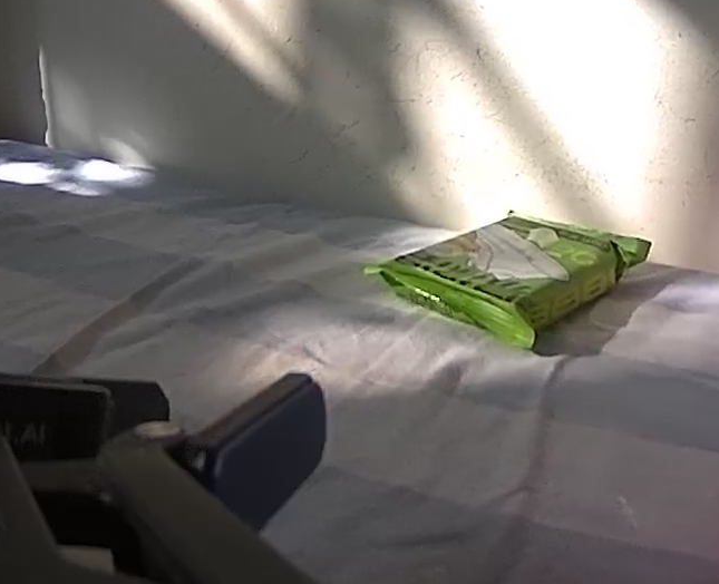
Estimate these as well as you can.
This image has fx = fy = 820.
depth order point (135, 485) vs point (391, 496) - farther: point (391, 496)
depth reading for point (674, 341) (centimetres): 37.4
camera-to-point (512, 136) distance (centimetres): 47.9
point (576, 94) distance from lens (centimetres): 45.0
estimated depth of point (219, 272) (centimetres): 44.7
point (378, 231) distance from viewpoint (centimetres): 50.5
